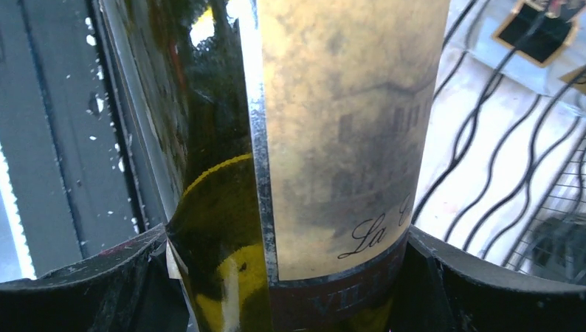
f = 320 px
I need to know which of point 339,105 and point 147,302 is farther from the camera. -> Point 147,302
Point 559,256 vs point 444,264: how much deeper into the scene is the first? Answer in m. No need to be exact. -> 0.20 m
What's the as-the-crow-flies distance from point 147,302 to point 199,187? Answer in m. No need to be exact. -> 0.04 m
How much distance separates the camera from point 468,218? Answer in m. No need to be exact. -> 0.32 m
How far does the camera sit from point 199,187? Answer in m. No need to be exact. -> 0.07 m
